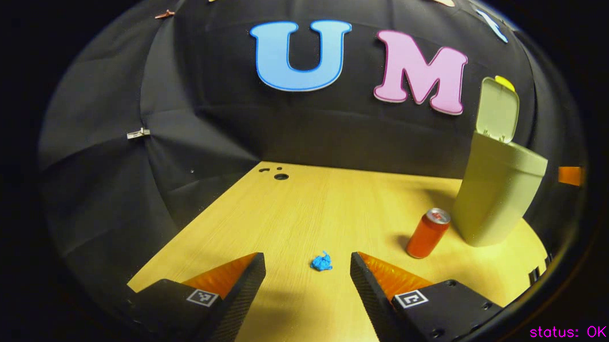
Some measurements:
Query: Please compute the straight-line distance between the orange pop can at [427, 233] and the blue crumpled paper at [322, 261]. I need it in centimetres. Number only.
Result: 20
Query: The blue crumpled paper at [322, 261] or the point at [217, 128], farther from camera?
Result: point at [217, 128]
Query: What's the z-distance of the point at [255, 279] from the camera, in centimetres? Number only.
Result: 11
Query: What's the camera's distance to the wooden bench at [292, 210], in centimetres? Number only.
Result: 47
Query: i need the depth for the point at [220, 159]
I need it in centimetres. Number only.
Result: 71
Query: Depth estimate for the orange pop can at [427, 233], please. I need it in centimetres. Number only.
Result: 26
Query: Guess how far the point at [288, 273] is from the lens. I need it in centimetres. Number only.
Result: 28
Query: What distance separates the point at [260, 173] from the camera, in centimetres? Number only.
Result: 69
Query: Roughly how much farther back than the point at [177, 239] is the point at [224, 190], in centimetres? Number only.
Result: 45
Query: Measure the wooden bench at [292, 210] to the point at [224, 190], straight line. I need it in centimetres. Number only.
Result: 44
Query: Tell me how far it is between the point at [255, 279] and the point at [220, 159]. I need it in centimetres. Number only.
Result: 69
